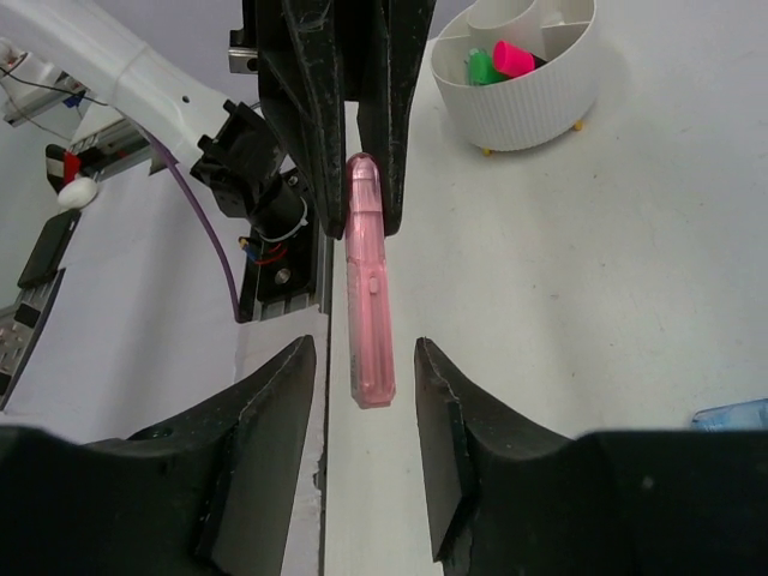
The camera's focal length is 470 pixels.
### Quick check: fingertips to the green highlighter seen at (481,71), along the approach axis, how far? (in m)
0.304 m

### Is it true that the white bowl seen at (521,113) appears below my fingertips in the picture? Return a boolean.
False

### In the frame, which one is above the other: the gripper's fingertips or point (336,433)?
The gripper's fingertips

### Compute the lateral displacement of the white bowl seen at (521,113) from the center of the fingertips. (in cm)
Right by 12.3 cm

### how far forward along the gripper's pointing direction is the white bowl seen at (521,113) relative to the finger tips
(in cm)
29.8 cm

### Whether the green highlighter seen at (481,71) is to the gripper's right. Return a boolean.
True

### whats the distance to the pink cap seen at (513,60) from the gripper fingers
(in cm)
31.8 cm

